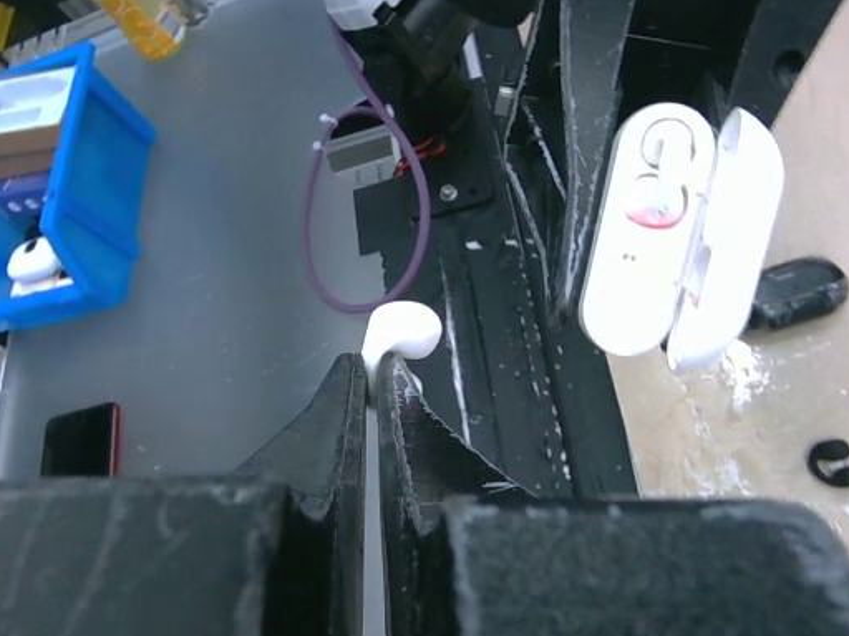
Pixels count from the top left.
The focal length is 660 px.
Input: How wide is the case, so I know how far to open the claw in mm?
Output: 39 millimeters
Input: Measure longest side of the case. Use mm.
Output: 57 millimeters
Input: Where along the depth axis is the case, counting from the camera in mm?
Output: 166 millimeters
